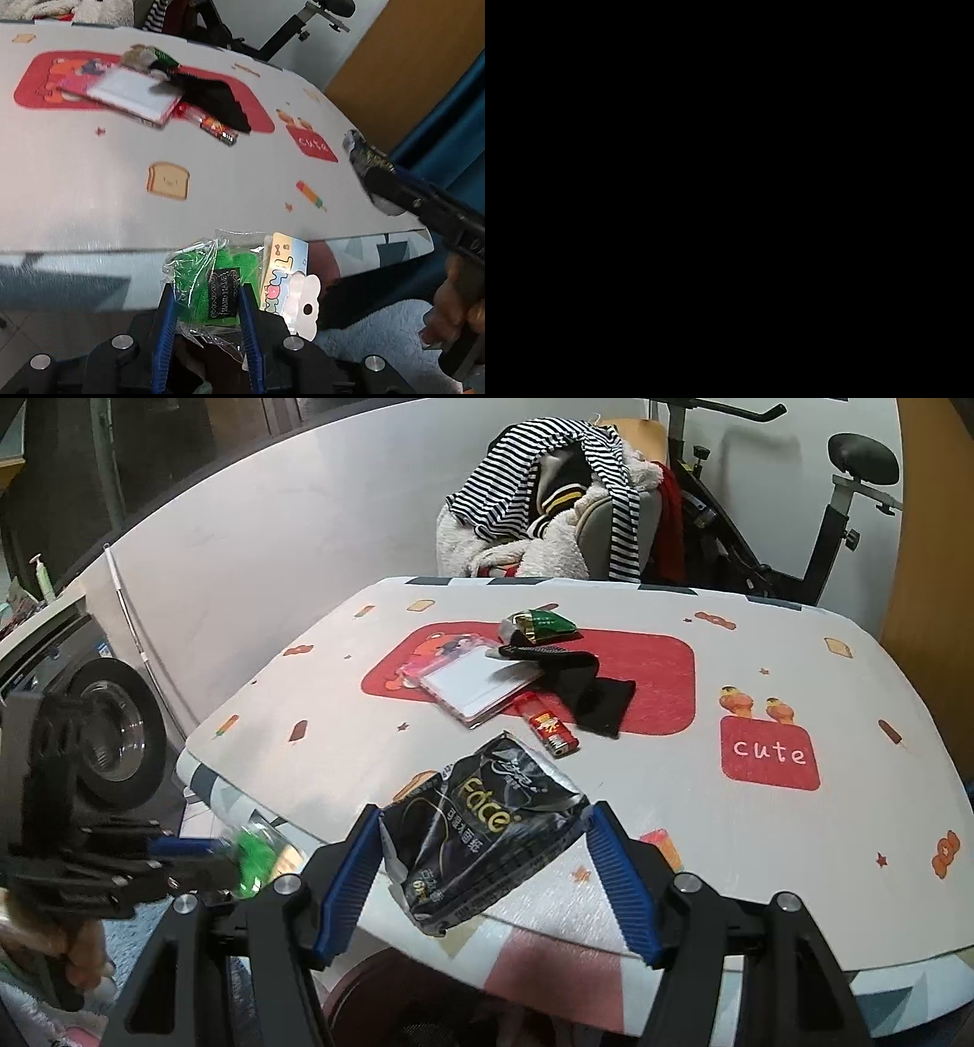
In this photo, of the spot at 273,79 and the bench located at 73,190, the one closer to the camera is the bench located at 73,190.
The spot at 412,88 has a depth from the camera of 67.6 centimeters.
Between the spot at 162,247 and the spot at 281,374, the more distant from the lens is the spot at 162,247.
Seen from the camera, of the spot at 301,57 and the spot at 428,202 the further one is the spot at 301,57.
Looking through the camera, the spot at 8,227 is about 15.4 centimeters away.
